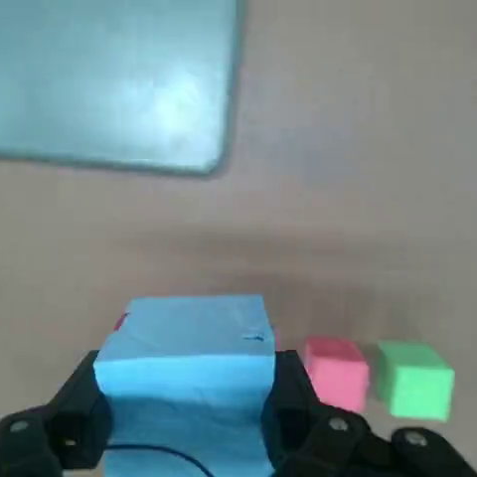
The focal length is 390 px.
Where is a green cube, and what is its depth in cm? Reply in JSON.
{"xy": [416, 380], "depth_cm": 41.1}
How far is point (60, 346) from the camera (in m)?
0.488
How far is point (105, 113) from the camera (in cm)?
43.4
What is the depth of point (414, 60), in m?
0.409
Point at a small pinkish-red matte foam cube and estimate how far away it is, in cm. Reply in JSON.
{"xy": [337, 367], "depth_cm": 41.5}
